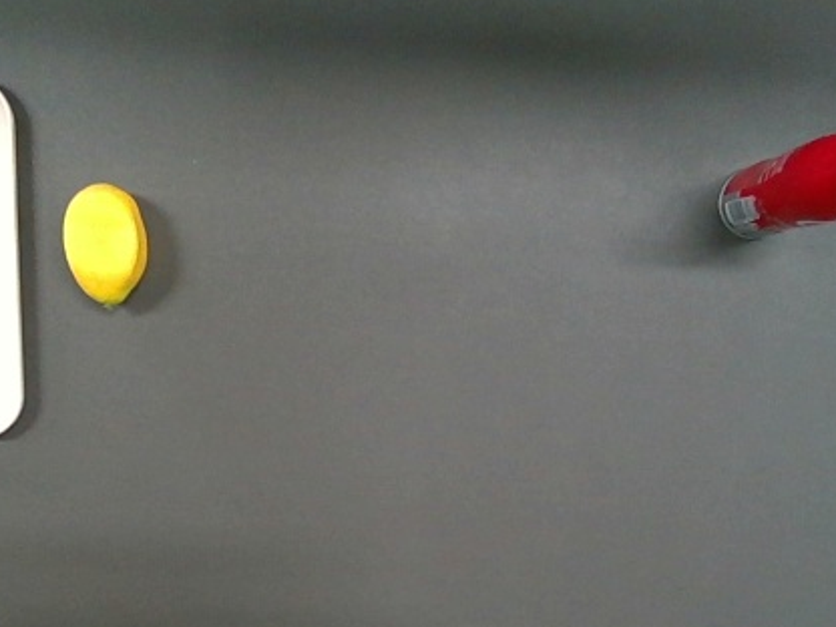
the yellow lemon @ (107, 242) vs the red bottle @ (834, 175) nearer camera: red bottle
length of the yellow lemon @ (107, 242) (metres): 0.082
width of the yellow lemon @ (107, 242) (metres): 0.056
